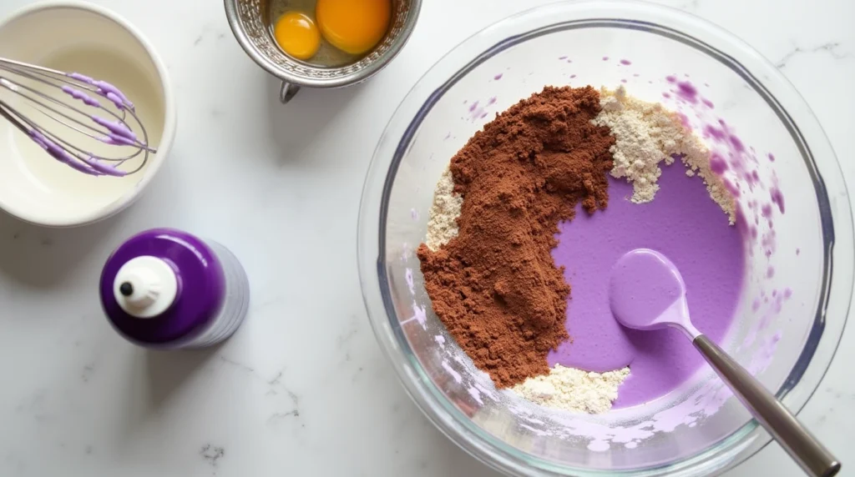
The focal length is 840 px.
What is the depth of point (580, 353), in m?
0.436
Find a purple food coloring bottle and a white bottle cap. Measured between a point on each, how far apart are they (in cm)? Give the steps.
Purple food coloring bottle: at (174, 290), depth ≈ 38.2 cm
White bottle cap: at (145, 287), depth ≈ 36.9 cm
Offset in the image plane ≈ 0.9 cm
Depth offset = 38.2 − 36.9 = 1.3 cm
Straight-line distance = √(offset in the image plane² + depth offset²) = √(0.9² + 1.3²) = 1.6 cm
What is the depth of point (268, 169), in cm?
45.2
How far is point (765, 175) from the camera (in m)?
0.427
